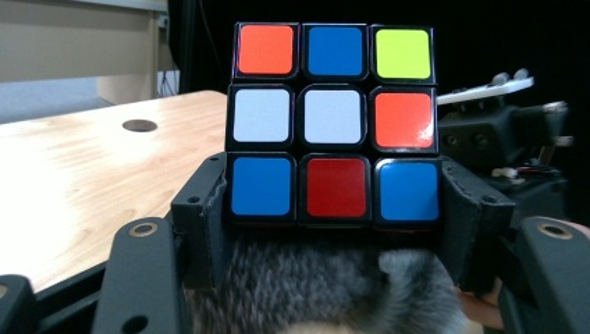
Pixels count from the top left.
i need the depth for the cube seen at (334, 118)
Estimated at 87 millimetres.
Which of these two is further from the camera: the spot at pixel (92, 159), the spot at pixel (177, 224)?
The more distant is the spot at pixel (92, 159).
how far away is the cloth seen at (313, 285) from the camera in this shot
The cloth seen at (313, 285) sits about 88 millimetres away.
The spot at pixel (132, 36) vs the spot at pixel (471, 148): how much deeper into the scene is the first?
The spot at pixel (132, 36) is 1419 millimetres farther back.
